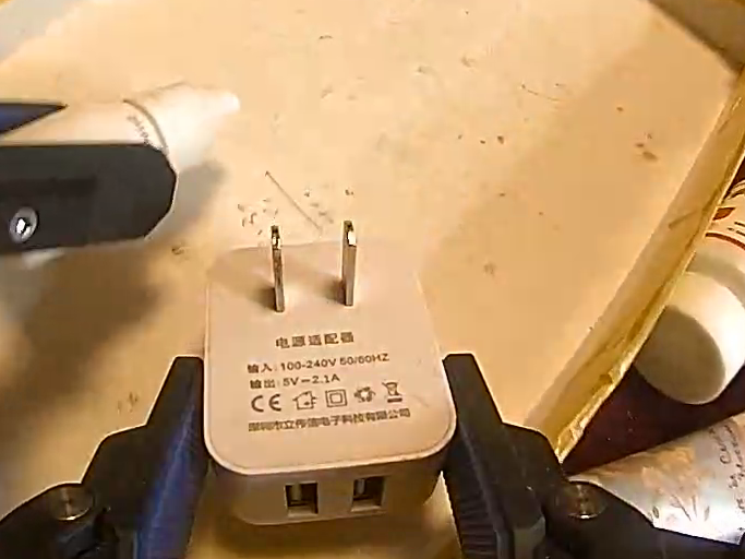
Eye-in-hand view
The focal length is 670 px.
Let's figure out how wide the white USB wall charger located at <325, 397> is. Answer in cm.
3.9cm.
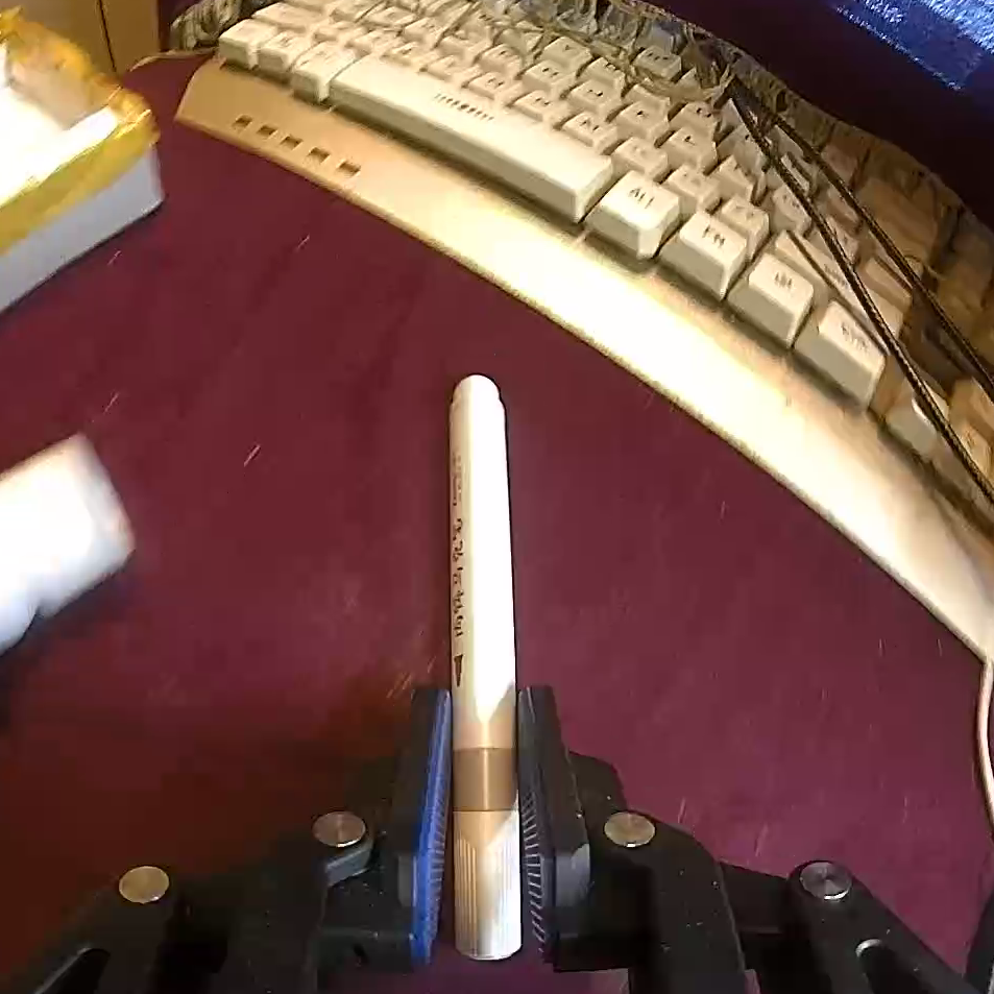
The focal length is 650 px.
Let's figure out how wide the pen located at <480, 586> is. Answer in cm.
1.2cm.
